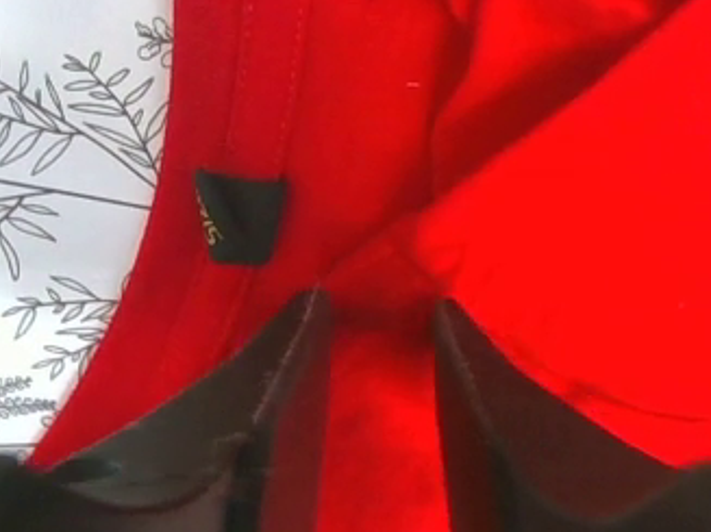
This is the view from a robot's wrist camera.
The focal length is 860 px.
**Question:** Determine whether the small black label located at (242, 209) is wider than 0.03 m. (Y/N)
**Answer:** N

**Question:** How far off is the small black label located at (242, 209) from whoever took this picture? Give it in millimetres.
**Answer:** 148 mm

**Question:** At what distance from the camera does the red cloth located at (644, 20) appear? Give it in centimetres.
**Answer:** 14 cm

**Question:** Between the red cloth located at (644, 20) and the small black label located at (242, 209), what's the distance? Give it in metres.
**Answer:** 0.07 m

